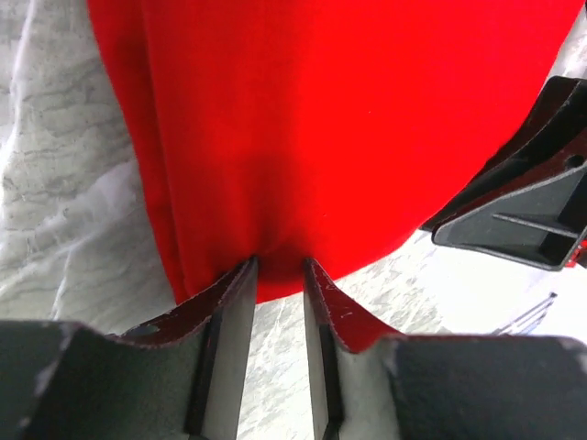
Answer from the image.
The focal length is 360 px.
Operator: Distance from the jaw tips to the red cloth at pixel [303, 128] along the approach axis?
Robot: 0.032 m.
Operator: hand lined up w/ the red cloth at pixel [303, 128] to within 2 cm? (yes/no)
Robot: No.
